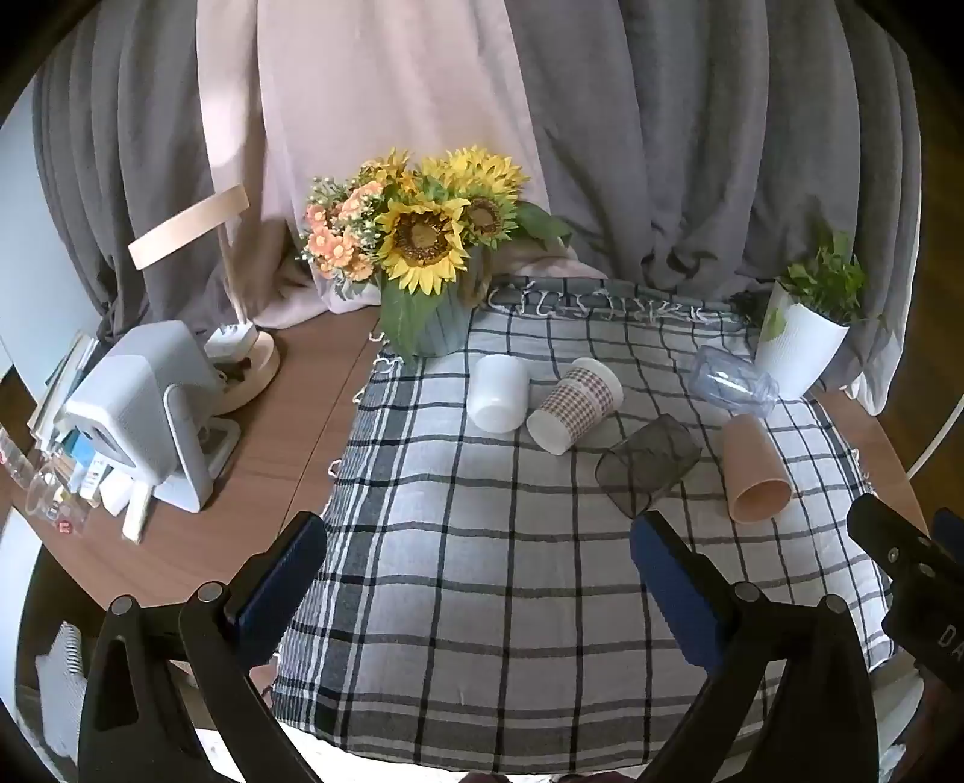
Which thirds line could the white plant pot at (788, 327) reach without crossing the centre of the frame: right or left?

Right.

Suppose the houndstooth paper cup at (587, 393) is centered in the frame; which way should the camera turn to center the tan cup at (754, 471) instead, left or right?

Right.

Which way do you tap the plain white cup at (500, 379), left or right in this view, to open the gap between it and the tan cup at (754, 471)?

Left.

